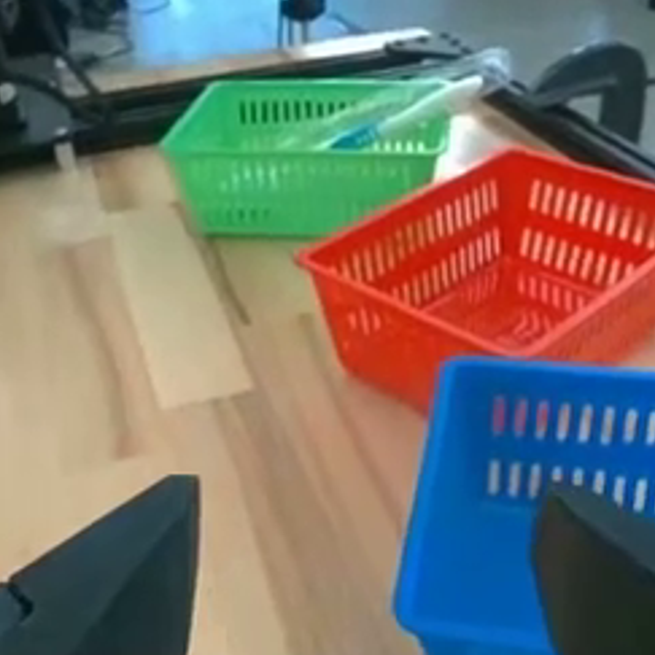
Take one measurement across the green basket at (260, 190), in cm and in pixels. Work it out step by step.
Real span ≈ 14.5 cm
Edges: (168, 159), (438, 159)
Span in pixels = 438 − 168 = 270 px
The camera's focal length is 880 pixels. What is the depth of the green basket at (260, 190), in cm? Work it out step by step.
Depth = focal length × real span / span in pixels = 880 × 14.5 / 270 = 47.3 cm
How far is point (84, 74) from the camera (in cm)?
69.6
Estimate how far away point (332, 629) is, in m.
0.275
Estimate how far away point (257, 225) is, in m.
0.489
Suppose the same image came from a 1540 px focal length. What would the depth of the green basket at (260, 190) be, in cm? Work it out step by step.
Depth = focal length × real span / span in pixels = 1540 × 14.5 / 270 = 82.7 cm
